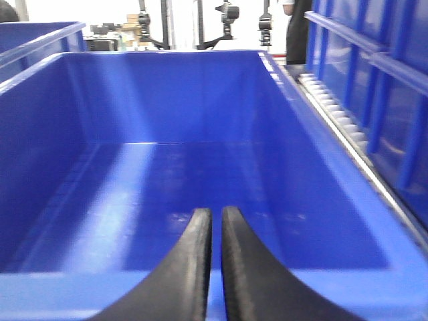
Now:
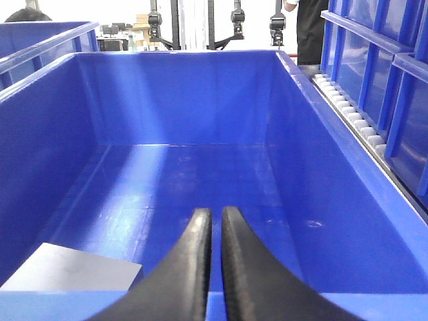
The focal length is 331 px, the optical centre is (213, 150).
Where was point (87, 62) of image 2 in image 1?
[75, 62]
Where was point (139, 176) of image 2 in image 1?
[128, 174]
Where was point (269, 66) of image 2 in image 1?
[253, 66]
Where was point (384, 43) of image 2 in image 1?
[364, 42]
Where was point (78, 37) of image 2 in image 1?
[66, 37]
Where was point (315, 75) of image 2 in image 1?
[301, 75]
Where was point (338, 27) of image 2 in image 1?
[322, 28]
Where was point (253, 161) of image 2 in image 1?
[239, 158]
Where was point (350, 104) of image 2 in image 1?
[335, 102]
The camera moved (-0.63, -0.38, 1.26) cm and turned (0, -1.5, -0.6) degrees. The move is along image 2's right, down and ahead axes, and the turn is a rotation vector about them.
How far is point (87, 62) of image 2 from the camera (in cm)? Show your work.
Match in image 1: (75, 62)
Lens distortion: small
With the camera's turn undone = (75, 62) rotated by (0, 1.5, 0.6) degrees = (86, 62)
Disparity in x = 86 - 87 = -1 px, too small to triangulate
Depth by eye ~ 54.4 cm
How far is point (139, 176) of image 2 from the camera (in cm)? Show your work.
Match in image 1: (128, 174)
Lens distortion: small
With the camera's turn undone = (128, 174) rotated by (0, 1.5, 0.6) degrees = (137, 173)
Disparity in y = 173 - 176 = -3 px, too small to triangulate
Depth by eye ~ 52.5 cm
